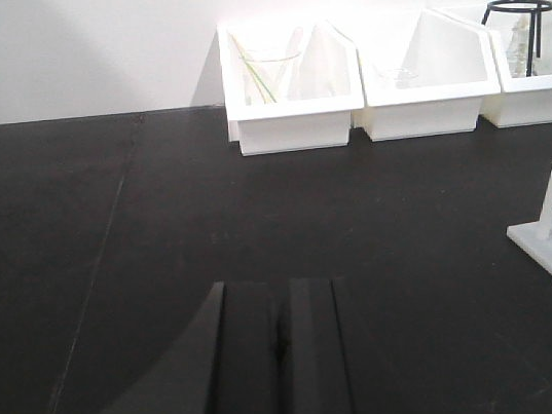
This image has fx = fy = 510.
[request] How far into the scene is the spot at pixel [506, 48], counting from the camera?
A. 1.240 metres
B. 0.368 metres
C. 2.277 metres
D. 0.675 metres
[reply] D
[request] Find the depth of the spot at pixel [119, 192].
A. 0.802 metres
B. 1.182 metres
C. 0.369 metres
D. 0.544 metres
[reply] D
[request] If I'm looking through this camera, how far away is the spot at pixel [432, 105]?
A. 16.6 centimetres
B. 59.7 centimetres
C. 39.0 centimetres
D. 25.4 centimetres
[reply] B
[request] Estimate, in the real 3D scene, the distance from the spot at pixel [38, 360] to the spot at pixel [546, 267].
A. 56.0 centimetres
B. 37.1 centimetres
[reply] B
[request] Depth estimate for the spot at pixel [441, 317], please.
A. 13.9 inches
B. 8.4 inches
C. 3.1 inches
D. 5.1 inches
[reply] A
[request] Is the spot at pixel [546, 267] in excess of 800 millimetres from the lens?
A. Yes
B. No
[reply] B
